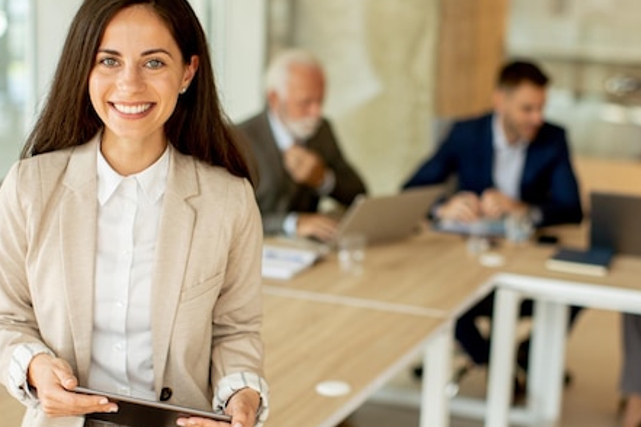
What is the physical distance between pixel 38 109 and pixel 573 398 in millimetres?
3402

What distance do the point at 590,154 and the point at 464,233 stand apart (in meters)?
3.70

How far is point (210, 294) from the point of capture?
2.14 meters

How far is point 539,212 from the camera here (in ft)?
15.9

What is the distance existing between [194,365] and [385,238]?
235cm

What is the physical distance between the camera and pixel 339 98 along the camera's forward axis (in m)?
7.20

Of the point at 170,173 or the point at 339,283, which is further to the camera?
the point at 339,283

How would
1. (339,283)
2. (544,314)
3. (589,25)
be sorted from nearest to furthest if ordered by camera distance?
(339,283)
(544,314)
(589,25)

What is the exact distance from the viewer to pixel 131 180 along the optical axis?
2.14 meters

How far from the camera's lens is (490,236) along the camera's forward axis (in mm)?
4617

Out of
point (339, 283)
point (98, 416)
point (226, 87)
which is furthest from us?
point (226, 87)

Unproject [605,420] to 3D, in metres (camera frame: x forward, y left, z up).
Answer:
(5.02, -1.11, -0.81)

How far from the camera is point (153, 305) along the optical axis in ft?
6.86

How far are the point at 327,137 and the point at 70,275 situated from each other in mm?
2943

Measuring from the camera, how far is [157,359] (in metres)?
2.10

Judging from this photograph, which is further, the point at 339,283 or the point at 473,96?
the point at 473,96

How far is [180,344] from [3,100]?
2872 millimetres

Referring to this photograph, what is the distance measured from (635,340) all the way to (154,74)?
10.2ft

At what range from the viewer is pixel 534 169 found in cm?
498

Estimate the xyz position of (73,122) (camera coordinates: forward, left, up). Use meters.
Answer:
(2.12, 0.40, 0.15)

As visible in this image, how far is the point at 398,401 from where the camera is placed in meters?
5.03

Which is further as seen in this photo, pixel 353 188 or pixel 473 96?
pixel 473 96

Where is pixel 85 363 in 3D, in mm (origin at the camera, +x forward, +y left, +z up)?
(2077, 376, -240)
